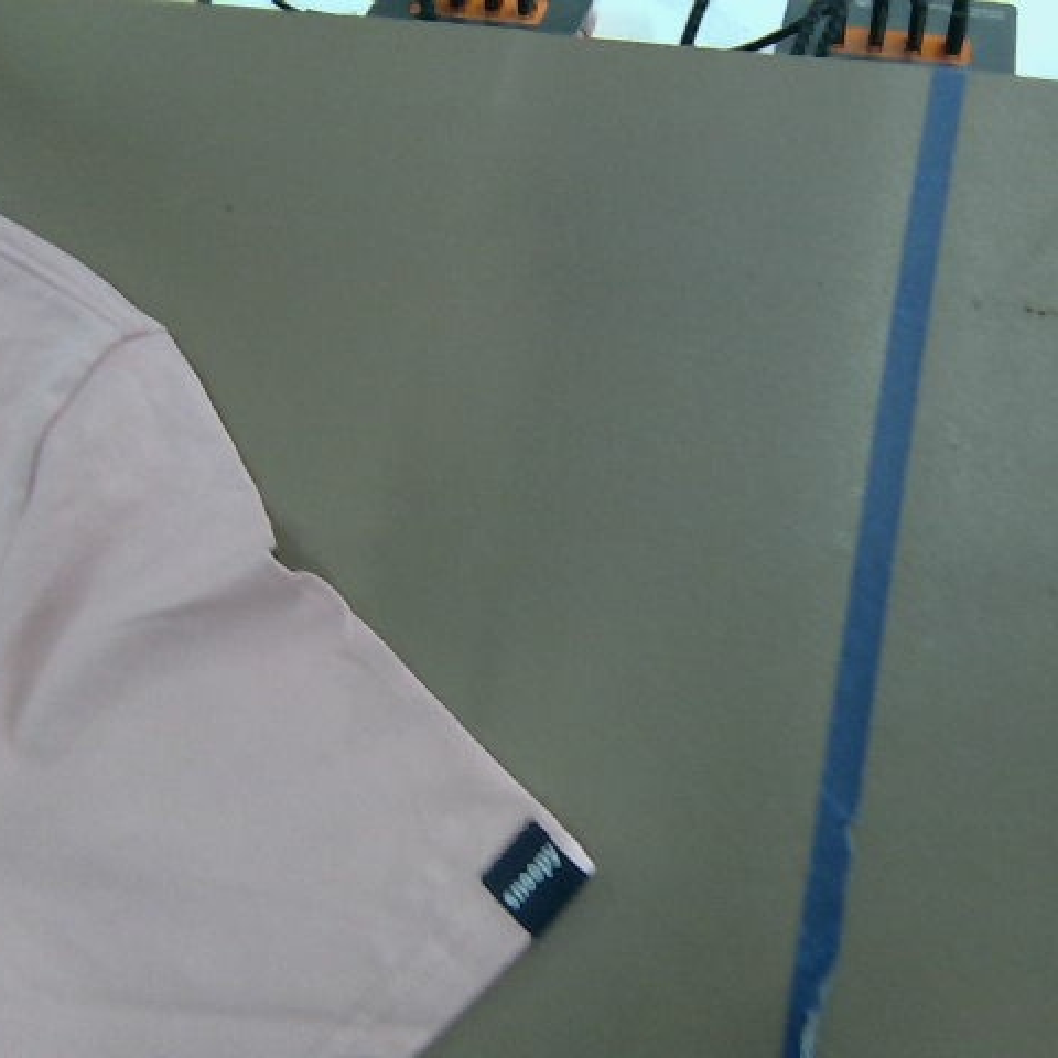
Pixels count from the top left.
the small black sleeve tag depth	0.250 m.
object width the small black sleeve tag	0.019 m.
